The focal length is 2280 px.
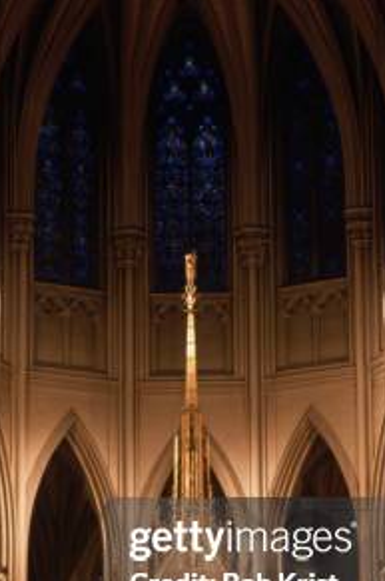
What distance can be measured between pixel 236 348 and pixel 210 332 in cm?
81

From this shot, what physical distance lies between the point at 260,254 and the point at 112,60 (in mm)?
5697

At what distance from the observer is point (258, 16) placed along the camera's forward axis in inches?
2052

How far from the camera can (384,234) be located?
4932cm

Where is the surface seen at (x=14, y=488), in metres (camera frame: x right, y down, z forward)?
(-3.75, 4.17, 48.17)

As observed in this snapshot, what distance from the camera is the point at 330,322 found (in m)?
50.4

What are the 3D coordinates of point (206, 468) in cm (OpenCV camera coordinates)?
(26, 336, 4314)

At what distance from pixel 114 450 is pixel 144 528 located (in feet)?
7.24

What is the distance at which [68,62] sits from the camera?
52.3 meters

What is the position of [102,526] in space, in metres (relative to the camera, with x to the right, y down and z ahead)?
(-1.99, 5.22, 50.57)

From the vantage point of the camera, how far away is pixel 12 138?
1964 inches

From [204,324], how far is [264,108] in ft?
16.8

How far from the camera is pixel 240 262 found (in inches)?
2026

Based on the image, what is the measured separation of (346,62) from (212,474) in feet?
31.2

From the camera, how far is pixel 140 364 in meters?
51.0

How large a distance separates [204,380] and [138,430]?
189cm

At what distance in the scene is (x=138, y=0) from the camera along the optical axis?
5170 cm

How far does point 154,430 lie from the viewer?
50.4 m
